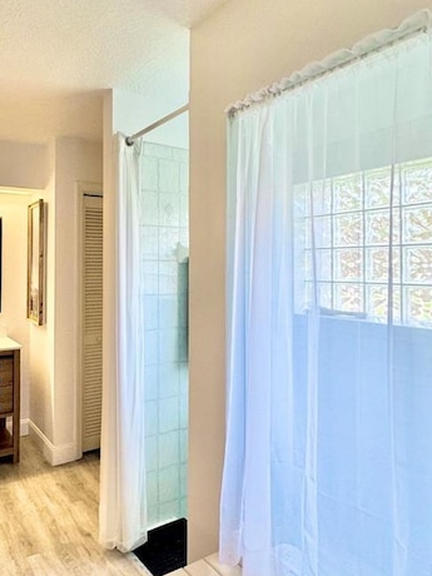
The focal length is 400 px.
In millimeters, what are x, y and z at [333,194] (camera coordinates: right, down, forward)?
(323, -277, 1235)

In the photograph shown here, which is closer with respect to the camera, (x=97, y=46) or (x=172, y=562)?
(x=97, y=46)

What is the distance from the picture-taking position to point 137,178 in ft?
7.11

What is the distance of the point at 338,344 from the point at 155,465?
172 centimetres

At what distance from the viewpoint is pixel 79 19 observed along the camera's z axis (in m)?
1.55

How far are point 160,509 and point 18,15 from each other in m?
2.74

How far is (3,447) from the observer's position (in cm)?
301

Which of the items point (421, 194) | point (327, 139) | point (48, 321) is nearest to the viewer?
point (421, 194)

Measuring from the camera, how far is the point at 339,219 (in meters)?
1.23

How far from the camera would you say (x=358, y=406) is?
3.97 ft

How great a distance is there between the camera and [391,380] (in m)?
1.10

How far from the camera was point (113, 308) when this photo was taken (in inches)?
85.2

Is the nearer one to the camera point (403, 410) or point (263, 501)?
point (403, 410)

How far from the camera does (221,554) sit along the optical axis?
156 centimetres

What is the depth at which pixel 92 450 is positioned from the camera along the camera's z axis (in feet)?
10.9

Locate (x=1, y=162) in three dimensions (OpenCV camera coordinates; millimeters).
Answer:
(-1729, -1021, 2936)

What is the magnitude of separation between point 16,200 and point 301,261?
304 cm

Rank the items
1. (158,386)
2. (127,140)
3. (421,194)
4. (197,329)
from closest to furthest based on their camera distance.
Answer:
(421,194), (197,329), (127,140), (158,386)

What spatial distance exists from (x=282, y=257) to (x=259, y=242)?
86 mm

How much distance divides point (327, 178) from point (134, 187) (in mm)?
1208

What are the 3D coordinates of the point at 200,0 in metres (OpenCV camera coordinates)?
(-0.07, -1.12, 1.51)

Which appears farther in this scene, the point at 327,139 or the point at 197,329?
the point at 197,329

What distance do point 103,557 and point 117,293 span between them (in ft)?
4.61
